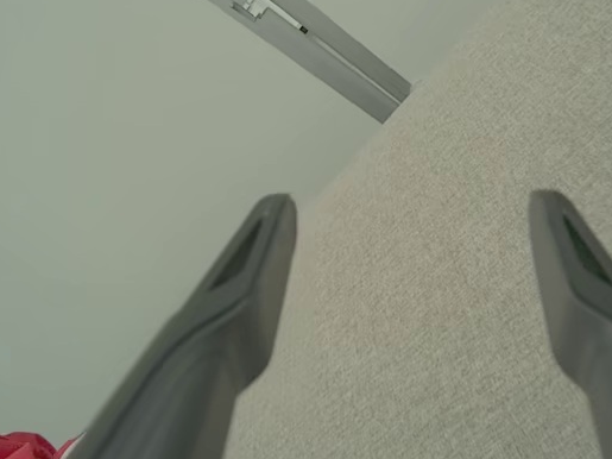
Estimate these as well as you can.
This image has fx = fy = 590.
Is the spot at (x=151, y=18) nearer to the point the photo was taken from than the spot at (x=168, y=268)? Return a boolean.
True
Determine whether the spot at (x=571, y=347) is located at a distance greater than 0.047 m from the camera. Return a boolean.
True
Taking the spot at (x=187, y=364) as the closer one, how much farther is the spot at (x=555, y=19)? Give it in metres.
The depth gap between the spot at (x=187, y=364) and the farther spot at (x=555, y=19) is 0.254 m.
